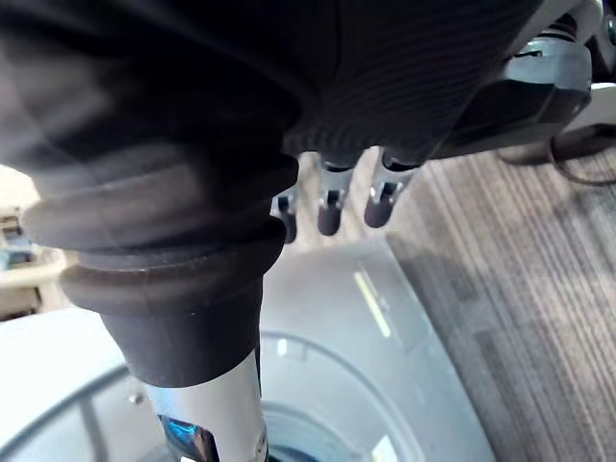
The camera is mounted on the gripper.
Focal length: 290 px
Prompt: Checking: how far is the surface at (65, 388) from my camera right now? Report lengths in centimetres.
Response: 19.8

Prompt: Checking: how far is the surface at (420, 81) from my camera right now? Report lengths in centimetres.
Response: 6.4

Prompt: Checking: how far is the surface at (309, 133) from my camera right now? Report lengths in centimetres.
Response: 7.8

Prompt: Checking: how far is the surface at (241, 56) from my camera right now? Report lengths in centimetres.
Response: 4.8

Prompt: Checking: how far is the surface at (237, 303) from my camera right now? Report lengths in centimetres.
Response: 6.9

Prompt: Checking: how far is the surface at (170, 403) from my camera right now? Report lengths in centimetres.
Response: 7.7

